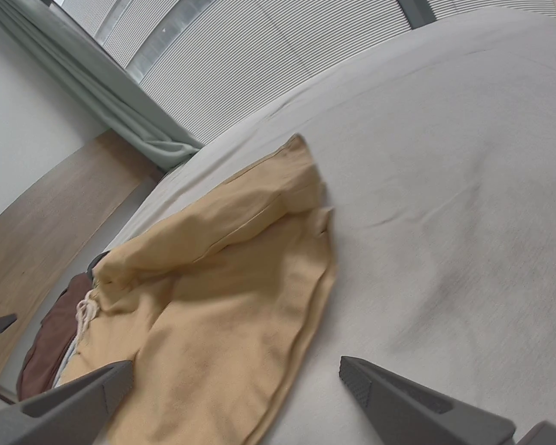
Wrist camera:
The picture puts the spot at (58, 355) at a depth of 24.9 centimeters.
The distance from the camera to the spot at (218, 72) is 98.3 centimeters.
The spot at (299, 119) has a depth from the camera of 43.2 centimeters.
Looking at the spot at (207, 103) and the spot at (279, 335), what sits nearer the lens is the spot at (279, 335).
